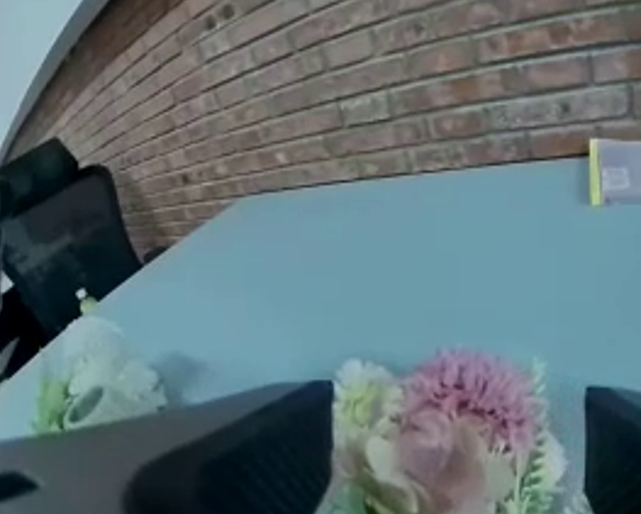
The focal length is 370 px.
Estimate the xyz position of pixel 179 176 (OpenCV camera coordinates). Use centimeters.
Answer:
(-47.2, -25.2, 124.2)

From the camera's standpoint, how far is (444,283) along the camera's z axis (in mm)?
379

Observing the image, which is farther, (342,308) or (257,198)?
(257,198)

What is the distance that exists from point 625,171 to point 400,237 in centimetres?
32.7

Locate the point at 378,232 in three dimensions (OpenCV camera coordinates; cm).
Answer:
(8.5, -3.6, 54.9)

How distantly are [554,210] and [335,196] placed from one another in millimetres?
465

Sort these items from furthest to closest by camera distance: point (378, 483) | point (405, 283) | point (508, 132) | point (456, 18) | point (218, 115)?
point (218, 115)
point (508, 132)
point (456, 18)
point (405, 283)
point (378, 483)

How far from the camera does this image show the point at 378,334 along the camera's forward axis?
0.358 meters

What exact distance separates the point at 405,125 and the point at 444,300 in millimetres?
422

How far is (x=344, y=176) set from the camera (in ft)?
2.688

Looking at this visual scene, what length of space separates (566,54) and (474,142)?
22.3 centimetres

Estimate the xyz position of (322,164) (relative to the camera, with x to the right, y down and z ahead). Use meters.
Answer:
(0.000, -0.208, 0.836)

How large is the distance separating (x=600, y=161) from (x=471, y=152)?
24.2 cm

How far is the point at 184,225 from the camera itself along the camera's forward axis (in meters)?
1.406

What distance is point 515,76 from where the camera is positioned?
482 mm

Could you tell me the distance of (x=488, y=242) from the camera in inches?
15.99

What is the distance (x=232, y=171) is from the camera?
105.2 centimetres

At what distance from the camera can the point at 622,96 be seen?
1.281ft

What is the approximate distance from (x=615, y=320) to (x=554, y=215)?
0.197m

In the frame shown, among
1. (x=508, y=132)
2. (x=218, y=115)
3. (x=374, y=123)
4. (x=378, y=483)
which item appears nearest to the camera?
(x=378, y=483)

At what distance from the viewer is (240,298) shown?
0.547 metres

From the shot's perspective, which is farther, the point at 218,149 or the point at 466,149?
the point at 218,149

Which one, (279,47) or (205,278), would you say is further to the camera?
(279,47)
